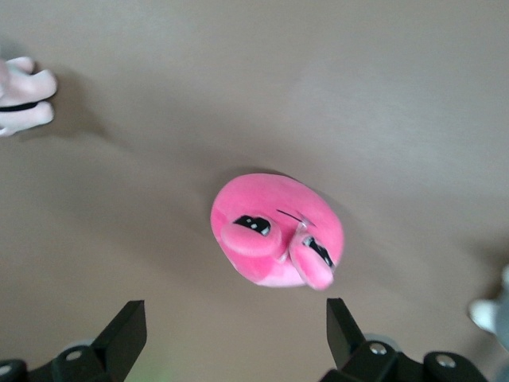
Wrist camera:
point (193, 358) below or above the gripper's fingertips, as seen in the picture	below
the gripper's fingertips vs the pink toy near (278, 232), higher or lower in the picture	lower
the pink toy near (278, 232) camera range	0.33 m
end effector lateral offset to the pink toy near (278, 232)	right: 0.04 m
